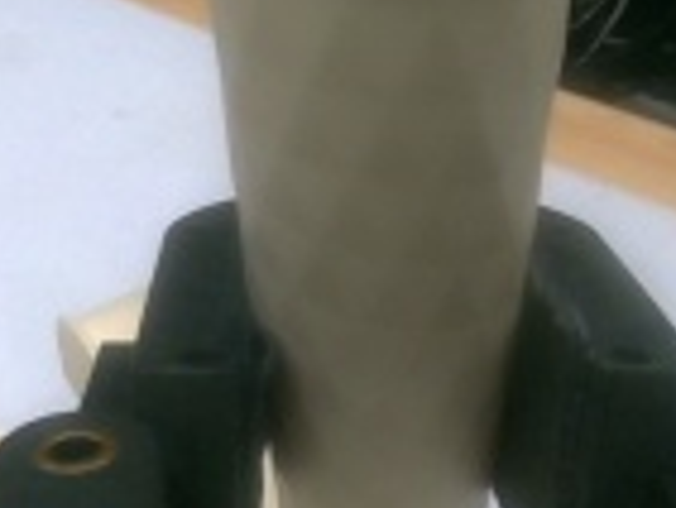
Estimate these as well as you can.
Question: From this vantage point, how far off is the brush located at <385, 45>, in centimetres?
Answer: 6.5 cm.

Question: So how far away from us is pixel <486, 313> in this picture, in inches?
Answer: 3.2 in.

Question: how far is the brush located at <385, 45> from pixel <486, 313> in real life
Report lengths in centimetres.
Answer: 2.6 cm.

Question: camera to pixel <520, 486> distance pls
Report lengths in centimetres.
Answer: 8.9 cm.

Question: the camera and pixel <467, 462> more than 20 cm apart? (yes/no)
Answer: No.

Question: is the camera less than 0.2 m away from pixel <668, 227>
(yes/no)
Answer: No.

